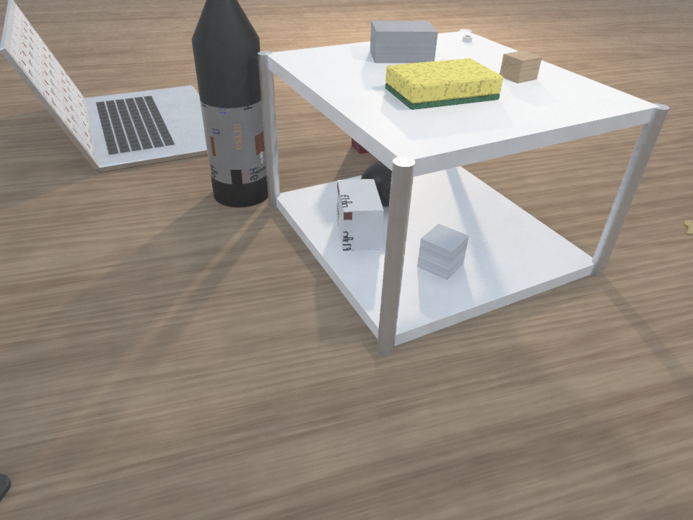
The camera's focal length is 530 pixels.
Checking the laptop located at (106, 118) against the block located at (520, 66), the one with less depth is the block.
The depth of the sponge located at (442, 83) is 53.4 centimeters.
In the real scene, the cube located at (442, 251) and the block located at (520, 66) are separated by 22.6 centimeters, point to point.
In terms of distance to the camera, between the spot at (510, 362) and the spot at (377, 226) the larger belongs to the spot at (377, 226).
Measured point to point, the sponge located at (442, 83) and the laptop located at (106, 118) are 76.1 centimeters apart.
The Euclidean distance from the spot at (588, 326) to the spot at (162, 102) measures 92.0 centimeters.
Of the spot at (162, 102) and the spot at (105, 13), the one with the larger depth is the spot at (105, 13).
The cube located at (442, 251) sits 63.5 centimeters from the camera.
